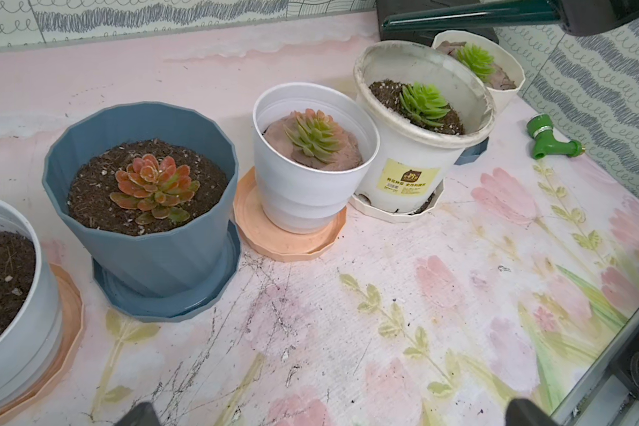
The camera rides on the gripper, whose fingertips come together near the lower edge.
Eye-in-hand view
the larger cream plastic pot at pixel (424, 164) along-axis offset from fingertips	31.7 cm
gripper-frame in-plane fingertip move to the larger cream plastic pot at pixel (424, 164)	10.1 cm right and 4.4 cm down
